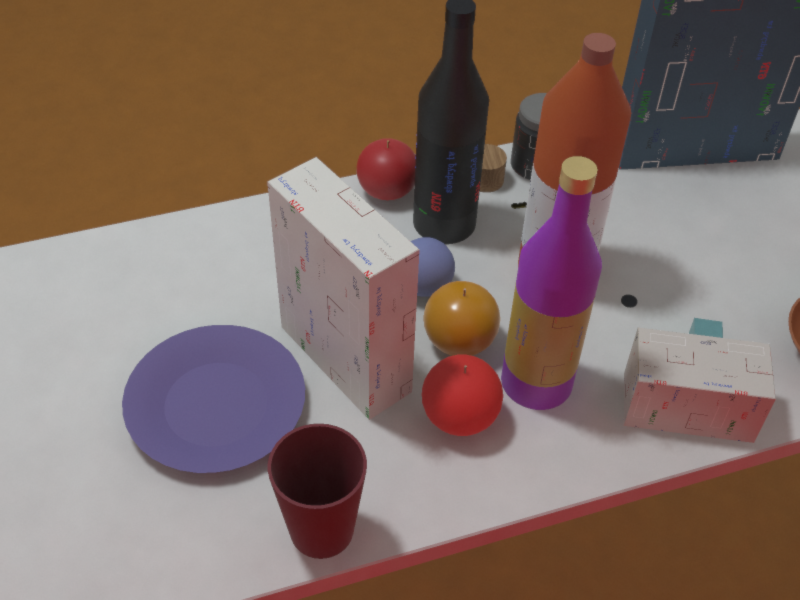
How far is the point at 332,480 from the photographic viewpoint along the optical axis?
996mm

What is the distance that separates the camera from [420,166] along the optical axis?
1.188 m

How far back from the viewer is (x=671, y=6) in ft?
3.827

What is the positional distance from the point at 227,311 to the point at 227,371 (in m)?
0.086

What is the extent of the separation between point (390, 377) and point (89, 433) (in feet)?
1.012

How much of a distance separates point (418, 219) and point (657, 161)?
32.7cm

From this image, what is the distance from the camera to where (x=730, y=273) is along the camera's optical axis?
4.050 feet

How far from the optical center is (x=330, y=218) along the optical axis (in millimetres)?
971

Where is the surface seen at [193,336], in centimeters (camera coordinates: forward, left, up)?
(113.5, 22.0, -3.9)

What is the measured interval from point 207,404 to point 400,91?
1793 mm

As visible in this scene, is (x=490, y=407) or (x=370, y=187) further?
(x=370, y=187)

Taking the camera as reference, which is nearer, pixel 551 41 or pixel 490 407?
pixel 490 407

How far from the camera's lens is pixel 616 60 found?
2860 millimetres

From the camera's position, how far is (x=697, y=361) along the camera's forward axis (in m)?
1.050

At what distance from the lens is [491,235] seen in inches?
49.85

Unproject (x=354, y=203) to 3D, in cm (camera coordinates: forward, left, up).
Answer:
(98.5, 4.2, 8.9)

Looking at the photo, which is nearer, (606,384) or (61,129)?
(606,384)
